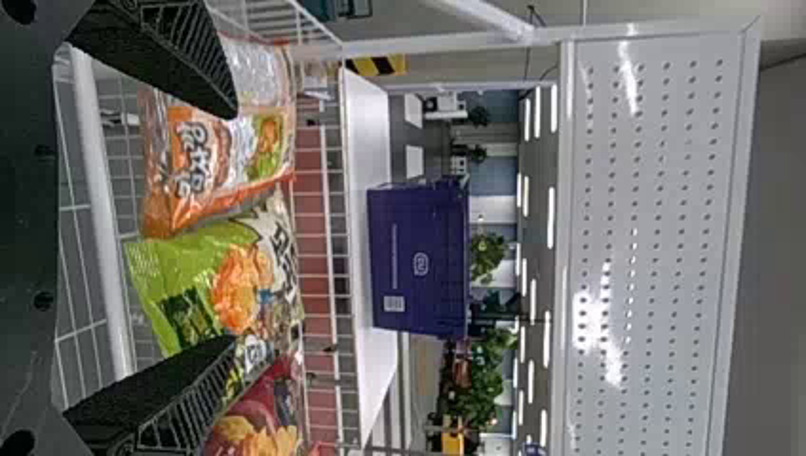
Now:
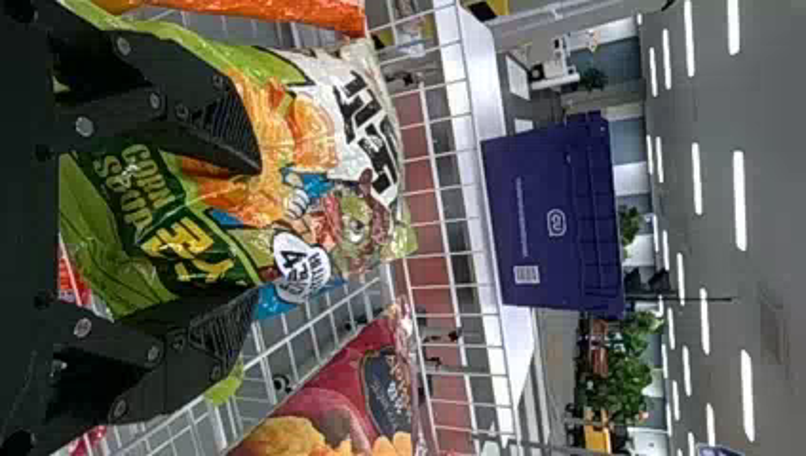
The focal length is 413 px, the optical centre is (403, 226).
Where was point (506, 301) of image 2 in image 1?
[376, 323]
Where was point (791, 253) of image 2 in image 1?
hidden
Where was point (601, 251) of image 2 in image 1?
[452, 290]
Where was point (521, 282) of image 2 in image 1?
[389, 309]
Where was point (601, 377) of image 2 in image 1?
[462, 387]
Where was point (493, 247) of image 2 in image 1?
[369, 279]
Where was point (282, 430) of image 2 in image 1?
[232, 423]
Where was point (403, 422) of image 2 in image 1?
[293, 419]
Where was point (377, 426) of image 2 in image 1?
[279, 421]
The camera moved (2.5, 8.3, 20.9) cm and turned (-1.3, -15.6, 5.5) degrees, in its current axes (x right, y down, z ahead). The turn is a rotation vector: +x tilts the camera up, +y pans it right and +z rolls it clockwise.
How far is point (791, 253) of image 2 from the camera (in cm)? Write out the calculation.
Match in image 1: hidden, so can't triangulate
Estimated depth: about 411.5 cm
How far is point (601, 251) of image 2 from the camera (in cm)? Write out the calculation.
Match in image 1: (452, 290)
Lens distortion: small
Without the rotation = (452, 290) rotated by (1.3, 15.6, -5.5) degrees = (579, 274)
Parallax in y = 274 - 251 = 23 px
Pixels from centre = 274 - 226 = 48 px
Depth = (focal length * move down - pixels from centre * move ahead) / parallax = (413 * 8.3 - 48 * 20.9) / 23 = (3427.9 - 1003.2) / 23 = 2424.7 / 23 = 105.4 cm
